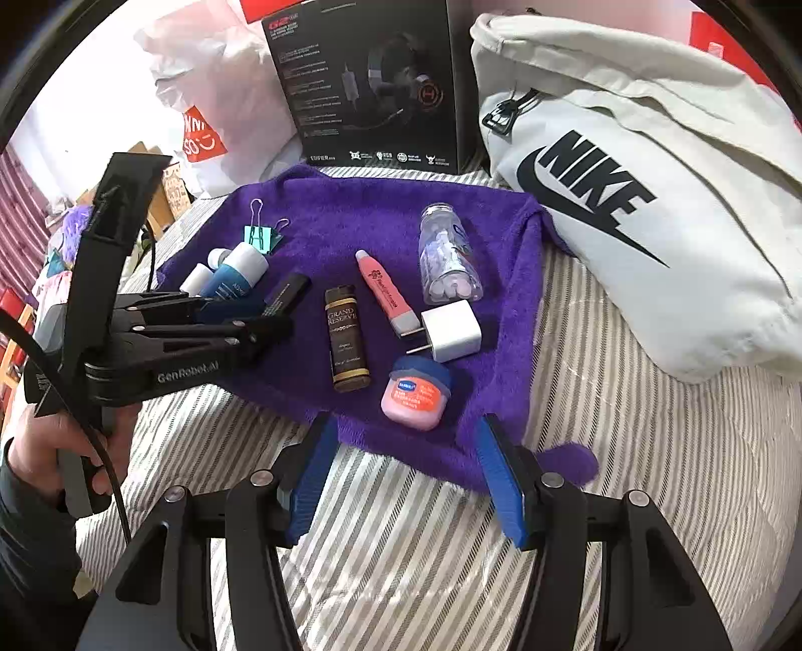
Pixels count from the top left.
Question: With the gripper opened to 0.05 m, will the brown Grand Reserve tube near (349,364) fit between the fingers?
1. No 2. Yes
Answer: 2. Yes

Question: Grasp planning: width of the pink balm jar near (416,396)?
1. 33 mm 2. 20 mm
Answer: 1. 33 mm

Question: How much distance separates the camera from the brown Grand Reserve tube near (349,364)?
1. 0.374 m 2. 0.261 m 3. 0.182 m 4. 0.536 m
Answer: 3. 0.182 m

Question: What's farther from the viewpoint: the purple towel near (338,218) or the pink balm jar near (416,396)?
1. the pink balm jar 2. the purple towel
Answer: 2. the purple towel

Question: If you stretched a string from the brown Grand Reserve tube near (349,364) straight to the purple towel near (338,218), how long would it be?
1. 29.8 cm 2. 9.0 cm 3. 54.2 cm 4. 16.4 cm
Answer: 4. 16.4 cm

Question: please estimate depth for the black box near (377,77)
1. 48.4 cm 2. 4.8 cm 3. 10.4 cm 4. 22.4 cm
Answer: 4. 22.4 cm

